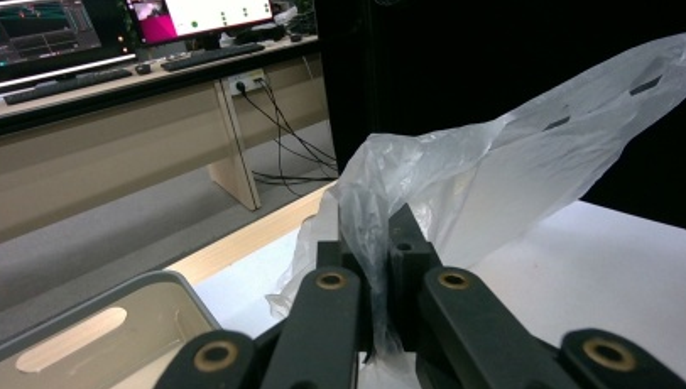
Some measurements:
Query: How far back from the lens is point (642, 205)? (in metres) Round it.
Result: Somewhere near 0.92 m.
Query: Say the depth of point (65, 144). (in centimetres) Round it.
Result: Roughly 130 cm.
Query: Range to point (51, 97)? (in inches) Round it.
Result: Maybe 51 in.
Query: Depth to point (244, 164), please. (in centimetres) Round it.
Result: I'd say 181 cm.
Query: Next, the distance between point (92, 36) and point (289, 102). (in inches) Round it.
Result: About 35 in.
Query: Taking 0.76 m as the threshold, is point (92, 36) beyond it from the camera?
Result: Yes.
